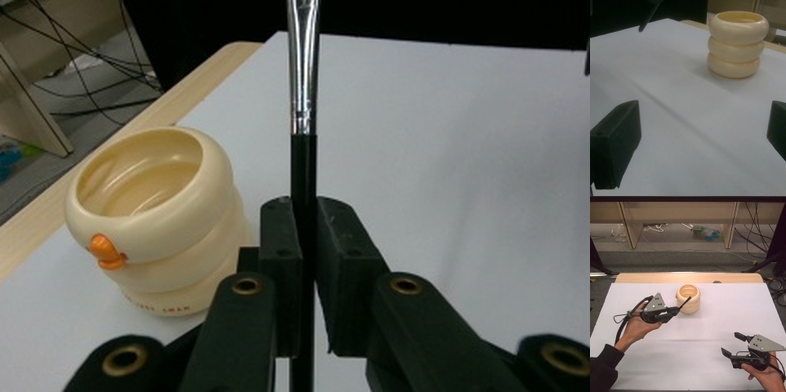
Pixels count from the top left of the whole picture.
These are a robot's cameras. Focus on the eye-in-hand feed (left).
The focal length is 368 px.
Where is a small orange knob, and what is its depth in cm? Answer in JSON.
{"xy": [107, 252], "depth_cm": 18.9}
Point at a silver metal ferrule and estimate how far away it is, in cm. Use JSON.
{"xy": [301, 77], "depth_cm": 9.6}
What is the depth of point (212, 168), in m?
0.212
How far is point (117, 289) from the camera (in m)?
0.280
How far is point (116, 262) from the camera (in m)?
0.195
